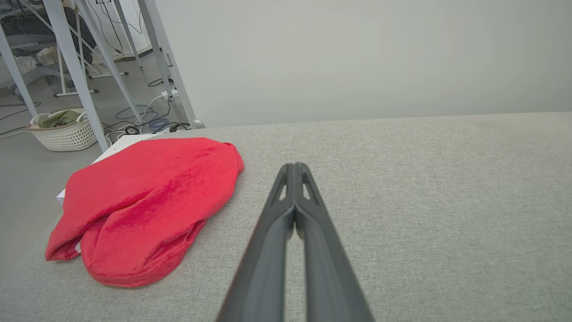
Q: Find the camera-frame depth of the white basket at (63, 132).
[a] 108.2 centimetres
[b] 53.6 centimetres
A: [a]
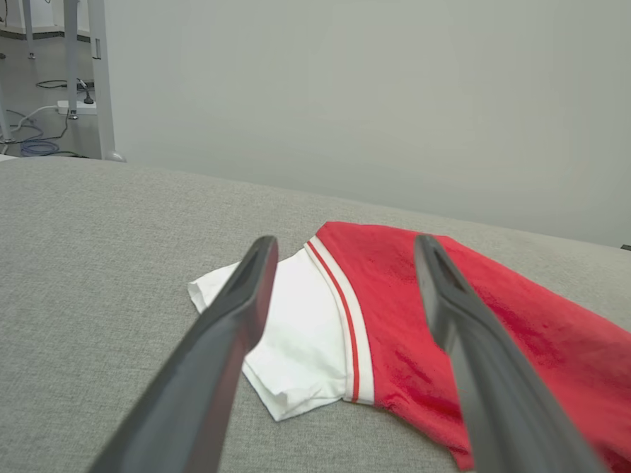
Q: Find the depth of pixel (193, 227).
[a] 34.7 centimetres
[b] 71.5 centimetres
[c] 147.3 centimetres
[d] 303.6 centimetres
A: [a]
